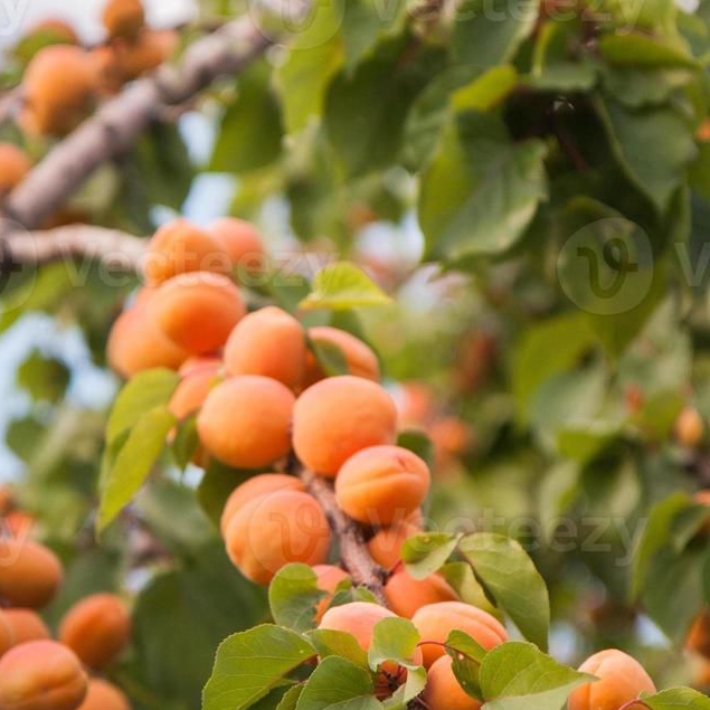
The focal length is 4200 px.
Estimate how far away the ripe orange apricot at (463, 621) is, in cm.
173.6
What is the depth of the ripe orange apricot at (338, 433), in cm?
181.8
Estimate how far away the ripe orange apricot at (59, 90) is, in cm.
227.7
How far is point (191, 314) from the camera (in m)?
1.920
